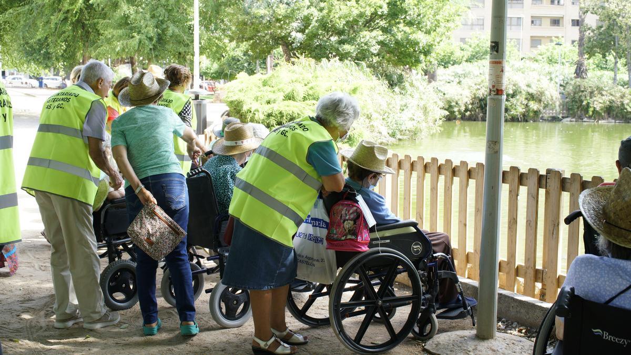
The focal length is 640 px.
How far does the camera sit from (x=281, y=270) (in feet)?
13.0

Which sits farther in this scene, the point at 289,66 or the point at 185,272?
the point at 289,66

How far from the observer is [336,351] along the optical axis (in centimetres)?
440

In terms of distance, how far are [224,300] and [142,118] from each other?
57.9 inches

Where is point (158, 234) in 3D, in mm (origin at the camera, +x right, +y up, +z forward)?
(-1018, -367, 4141)

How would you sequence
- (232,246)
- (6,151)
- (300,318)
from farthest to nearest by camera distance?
(300,318) → (232,246) → (6,151)

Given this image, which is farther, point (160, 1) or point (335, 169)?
point (160, 1)

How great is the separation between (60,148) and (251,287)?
1.77 meters

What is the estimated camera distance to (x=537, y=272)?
17.5 feet

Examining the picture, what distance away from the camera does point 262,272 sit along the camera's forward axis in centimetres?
390

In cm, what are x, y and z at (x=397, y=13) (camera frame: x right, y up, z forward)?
(371, 740, 2889)

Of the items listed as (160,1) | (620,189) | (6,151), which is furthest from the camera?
(160,1)

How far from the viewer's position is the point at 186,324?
4.54 meters

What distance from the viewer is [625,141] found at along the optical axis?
11.4ft

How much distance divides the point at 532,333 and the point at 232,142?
2.76m

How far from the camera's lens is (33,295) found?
18.3 ft

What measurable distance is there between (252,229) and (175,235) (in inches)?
26.9

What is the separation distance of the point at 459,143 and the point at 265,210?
21.6 metres

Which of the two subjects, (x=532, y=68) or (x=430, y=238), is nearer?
(x=430, y=238)

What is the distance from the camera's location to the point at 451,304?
15.7ft

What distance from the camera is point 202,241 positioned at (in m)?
4.90

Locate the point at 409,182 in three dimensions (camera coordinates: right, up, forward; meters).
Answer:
(0.92, -0.05, 6.29)

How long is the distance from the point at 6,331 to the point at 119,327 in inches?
31.6
